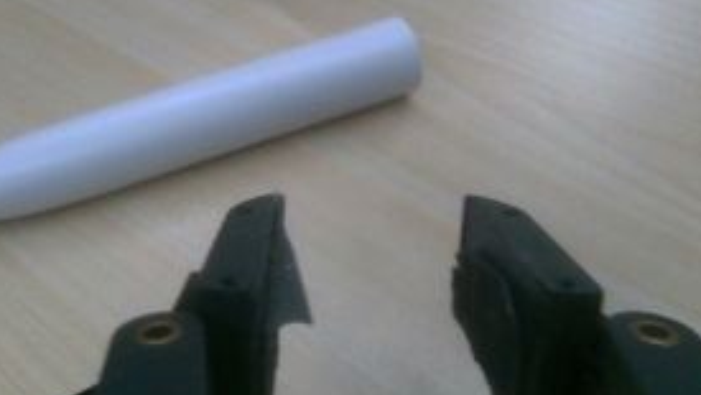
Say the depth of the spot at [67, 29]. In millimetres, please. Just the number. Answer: 221
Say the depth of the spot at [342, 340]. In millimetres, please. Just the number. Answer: 147
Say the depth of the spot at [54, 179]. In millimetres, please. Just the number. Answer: 161
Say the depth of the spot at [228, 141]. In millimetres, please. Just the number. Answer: 174
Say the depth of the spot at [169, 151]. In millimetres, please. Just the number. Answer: 168
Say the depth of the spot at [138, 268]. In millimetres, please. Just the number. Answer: 159
